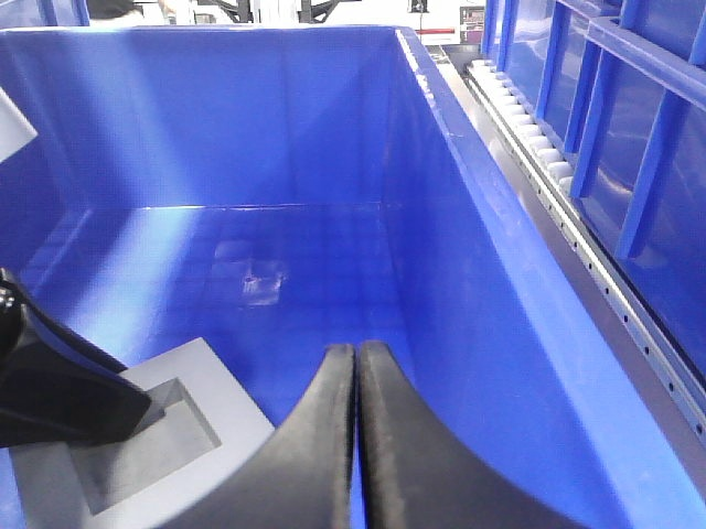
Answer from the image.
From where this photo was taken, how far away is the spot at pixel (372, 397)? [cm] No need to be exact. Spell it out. Nine centimetres
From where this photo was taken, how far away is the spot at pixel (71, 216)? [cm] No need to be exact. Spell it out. Fifty-three centimetres
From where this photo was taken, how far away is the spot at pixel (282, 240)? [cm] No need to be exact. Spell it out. Fifty centimetres
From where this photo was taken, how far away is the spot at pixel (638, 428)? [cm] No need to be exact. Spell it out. Thirteen centimetres
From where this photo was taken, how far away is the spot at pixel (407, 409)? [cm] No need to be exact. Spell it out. Nine centimetres
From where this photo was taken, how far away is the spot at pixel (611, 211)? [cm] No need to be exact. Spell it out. Forty-nine centimetres
